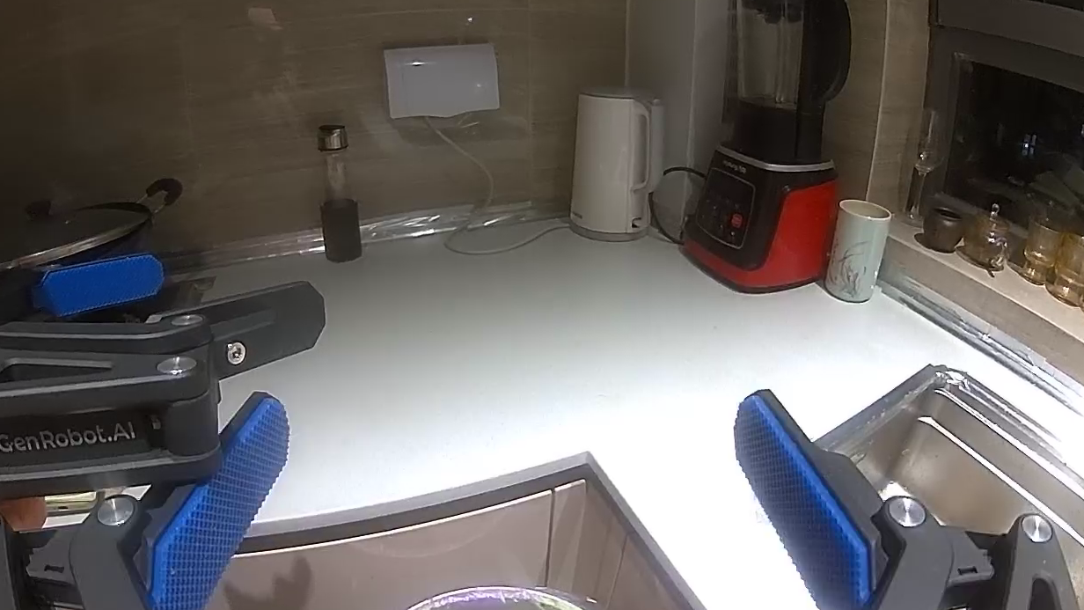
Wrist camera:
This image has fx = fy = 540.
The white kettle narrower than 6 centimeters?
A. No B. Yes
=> A. No
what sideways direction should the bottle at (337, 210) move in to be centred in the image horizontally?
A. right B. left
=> A. right
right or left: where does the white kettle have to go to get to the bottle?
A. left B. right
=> A. left
